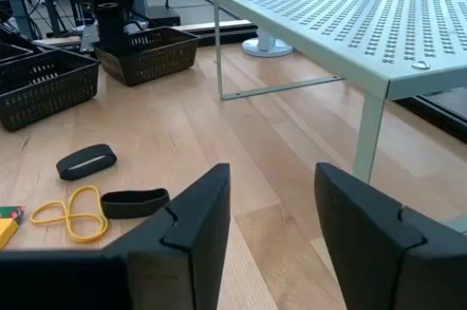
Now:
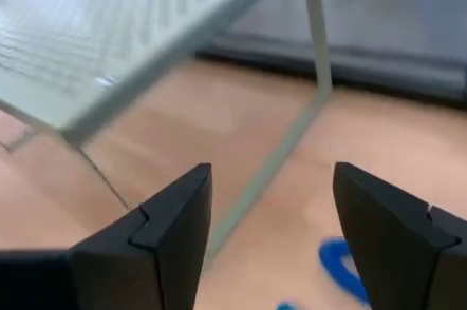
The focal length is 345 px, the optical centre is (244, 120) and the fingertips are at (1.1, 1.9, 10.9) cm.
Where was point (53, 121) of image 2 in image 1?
[385, 74]
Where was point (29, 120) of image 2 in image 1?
[344, 70]
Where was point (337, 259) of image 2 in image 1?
out of view
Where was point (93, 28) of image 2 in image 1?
[395, 30]
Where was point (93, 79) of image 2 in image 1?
[408, 61]
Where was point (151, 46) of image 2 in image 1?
[466, 59]
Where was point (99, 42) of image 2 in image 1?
[405, 41]
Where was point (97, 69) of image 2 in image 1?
[410, 56]
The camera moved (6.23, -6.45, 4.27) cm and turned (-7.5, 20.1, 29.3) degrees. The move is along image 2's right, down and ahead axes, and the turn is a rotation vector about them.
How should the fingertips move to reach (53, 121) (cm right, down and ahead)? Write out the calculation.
Same point in image 1: (385, 74)
Lens distortion: small
Corrected for the turn = (385, 74) rotated by (7.5, -20.1, -29.3) degrees = (214, 0)
Parallax in x = 214 - 53 = 161 px
Pixels from centre = 214 - 244 = -30 px
Depth = (focal length × move right - pixels from centre × move ahead) / parallax = (345 × 6.23 - (-30) × 4.27) / 161 = (2149.35 - (-128.1)) / 161 = 2277.45 / 161 = 14.1 cm
Right of the camera = (x - centre x) × depth / focal length = (53 - 244) × 14.1 / 345 = -7.8 cm
Down from the camera = (y - centre y) × depth / focal length = (121 - 120) × 14.1 / 345 = 0.0 cm
From the fingertips = (right, down, depth) - fingertips = (-7.8, 0.0, 14.1) - (1.1, 1.9, 10.9) = (-8.9, -1.9, 3.2) cm
If I closed now, would that point be between the fingertips? no
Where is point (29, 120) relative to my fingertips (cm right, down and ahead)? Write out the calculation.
Same point in image 1: (344, 70)
Lens distortion: small
Corrected for the turn = (344, 70) rotated by (7.5, -20.1, -29.3) degrees = (178, 13)
Parallax in x = 178 - 29 = 149 px
Pixels from centre = 178 - 244 = -66 px
Depth = (focal length × move right - pixels from centre × move ahead) / parallax = (345 × 6.23 - (-66) × 4.27) / 149 = (2149.35 - (-281.82)) / 149 = 2431.17 / 149 = 16.3 cm
Right of the camera = (x - centre x) × depth / focal length = (29 - 244) × 16.3 / 345 = -10.2 cm
Down from the camera = (y - centre y) × depth / focal length = (120 - 120) × 16.3 / 345 = 0.0 cm
From the fingertips = (right, down, depth) - fingertips = (-10.2, 0.0, 16.3) - (1.1, 1.9, 10.9) = (-11.3, -1.9, 5.4) cm
If I closed now, would that point be between the fingertips? no
